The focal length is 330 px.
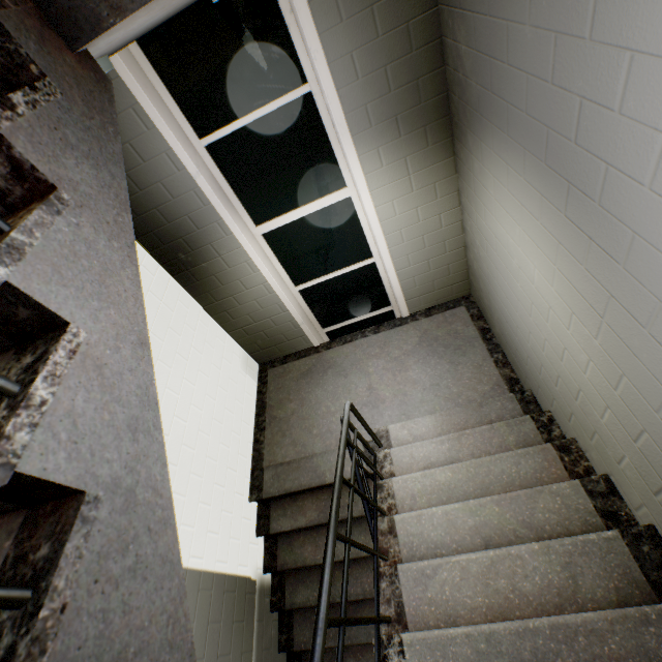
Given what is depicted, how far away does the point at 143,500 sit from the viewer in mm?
743

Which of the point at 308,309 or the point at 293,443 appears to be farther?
the point at 308,309

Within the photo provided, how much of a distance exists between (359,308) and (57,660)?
4.03 meters

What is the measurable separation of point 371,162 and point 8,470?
2981 millimetres

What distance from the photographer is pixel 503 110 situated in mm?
1773

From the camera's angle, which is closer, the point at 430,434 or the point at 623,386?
the point at 623,386

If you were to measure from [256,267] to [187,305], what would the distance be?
34.5 inches

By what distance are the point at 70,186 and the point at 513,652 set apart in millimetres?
2409

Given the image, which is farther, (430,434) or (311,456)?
(311,456)

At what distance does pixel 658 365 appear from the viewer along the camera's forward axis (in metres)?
1.26

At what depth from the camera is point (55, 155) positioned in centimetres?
82

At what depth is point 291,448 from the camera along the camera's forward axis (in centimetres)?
373

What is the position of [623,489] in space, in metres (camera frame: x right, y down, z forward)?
(1.65, 0.90, 1.87)

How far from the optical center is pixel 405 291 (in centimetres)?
397

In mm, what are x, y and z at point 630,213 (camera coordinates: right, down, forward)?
(1034, -405, 1143)

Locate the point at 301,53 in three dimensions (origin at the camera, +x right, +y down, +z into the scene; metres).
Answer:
(-0.21, -2.01, 2.39)

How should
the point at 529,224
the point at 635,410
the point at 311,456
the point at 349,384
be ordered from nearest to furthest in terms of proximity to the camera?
the point at 635,410 < the point at 529,224 < the point at 311,456 < the point at 349,384

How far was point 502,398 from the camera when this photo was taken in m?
3.02

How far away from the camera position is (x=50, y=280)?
2.31 feet

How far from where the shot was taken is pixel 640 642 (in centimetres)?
136

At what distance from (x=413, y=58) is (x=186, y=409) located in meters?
3.38

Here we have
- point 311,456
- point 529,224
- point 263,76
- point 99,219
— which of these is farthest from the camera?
point 311,456

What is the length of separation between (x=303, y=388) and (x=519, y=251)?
9.33ft
